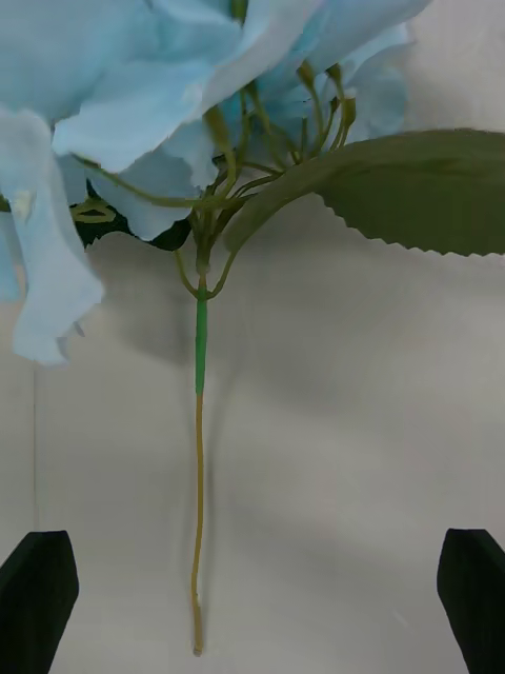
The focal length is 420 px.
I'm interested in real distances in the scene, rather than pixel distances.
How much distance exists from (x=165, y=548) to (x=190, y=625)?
49 mm

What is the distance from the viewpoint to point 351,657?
0.20 metres

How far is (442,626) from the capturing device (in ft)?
0.61

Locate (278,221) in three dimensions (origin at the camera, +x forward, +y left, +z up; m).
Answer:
(0.161, -0.012, 0.046)

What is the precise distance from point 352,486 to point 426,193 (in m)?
0.12

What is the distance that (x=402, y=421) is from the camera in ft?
0.56

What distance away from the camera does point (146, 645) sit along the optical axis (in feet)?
0.76

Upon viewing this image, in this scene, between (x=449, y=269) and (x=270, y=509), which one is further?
(x=270, y=509)

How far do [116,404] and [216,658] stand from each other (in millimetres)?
152

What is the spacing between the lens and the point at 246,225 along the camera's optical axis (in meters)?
0.16

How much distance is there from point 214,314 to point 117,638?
7.95 inches

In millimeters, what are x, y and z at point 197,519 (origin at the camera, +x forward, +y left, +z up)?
(203, 25, -89)

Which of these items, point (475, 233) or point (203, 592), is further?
point (203, 592)

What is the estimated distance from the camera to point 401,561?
7.25 inches

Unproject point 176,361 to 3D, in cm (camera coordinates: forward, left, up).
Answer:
(18.5, 3.2, -1.0)

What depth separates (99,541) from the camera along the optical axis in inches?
8.70

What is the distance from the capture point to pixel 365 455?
0.578 ft

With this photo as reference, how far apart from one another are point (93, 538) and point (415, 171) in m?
0.23

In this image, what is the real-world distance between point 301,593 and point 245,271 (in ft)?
0.52

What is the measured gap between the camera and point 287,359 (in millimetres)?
174

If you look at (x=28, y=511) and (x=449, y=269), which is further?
(x=28, y=511)
